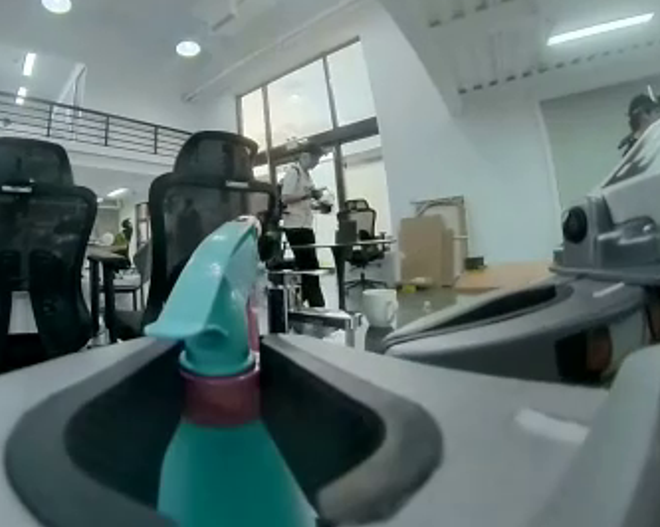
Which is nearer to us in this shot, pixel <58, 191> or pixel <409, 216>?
Pixel <58, 191>
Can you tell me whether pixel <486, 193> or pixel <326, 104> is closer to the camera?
Pixel <486, 193>
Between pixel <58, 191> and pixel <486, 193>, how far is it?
4.69 m
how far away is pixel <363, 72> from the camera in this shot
4.90 m
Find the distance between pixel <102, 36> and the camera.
3.60 m
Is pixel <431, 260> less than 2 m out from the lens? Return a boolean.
False
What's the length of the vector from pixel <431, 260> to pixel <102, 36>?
7.27 m
